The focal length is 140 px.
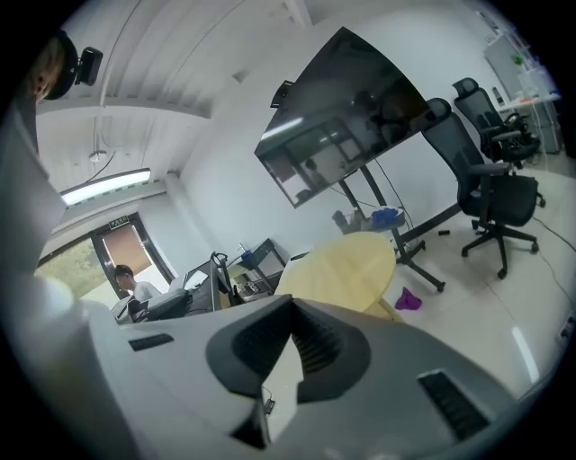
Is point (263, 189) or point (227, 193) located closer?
point (263, 189)

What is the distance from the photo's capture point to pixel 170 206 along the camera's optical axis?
184.7 cm

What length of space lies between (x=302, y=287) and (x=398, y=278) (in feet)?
3.047

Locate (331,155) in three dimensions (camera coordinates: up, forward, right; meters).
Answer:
(0.453, 0.770, 0.263)

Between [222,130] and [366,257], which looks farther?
[222,130]

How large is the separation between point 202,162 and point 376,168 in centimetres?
211.2

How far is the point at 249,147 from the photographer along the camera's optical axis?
52.87 inches

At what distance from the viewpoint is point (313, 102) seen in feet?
2.033

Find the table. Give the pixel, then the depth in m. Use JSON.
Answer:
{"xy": [346, 265], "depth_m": 0.494}

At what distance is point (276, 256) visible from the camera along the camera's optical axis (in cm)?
170.8

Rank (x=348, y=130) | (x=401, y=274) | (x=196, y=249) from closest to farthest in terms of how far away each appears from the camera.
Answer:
1. (x=348, y=130)
2. (x=401, y=274)
3. (x=196, y=249)

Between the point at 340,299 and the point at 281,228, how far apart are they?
4.124 ft

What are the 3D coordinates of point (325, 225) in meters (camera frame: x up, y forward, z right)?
(0.022, 1.394, 0.376)

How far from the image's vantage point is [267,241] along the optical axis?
164.1cm

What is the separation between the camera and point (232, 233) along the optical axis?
6.088 ft

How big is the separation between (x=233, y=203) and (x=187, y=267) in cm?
121.7

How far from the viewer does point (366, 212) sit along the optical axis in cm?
121.0

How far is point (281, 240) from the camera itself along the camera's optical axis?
5.367ft
